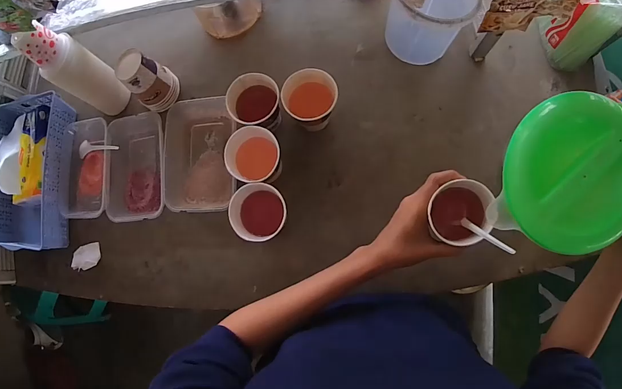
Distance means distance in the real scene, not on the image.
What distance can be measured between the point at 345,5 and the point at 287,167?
0.31 m

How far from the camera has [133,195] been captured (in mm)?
547

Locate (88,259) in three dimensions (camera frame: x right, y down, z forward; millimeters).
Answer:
(-394, 125, 521)

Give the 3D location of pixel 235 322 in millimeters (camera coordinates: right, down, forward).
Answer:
(-86, 142, 366)

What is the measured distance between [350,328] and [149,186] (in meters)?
0.40

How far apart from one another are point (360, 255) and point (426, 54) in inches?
13.17

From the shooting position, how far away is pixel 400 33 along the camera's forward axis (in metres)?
0.46

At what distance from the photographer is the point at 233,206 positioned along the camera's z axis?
17.69 inches

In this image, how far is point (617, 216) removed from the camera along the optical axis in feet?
0.76

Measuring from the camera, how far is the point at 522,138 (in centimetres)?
27.5

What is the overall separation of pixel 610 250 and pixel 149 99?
2.249ft

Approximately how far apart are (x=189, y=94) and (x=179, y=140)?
96mm

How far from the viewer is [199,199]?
53.7 cm

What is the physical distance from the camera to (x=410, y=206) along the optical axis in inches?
14.50

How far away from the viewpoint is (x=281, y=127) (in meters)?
0.55

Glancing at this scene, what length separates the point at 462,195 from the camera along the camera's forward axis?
377 millimetres

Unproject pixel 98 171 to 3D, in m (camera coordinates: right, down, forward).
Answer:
(-0.391, -0.029, 0.556)
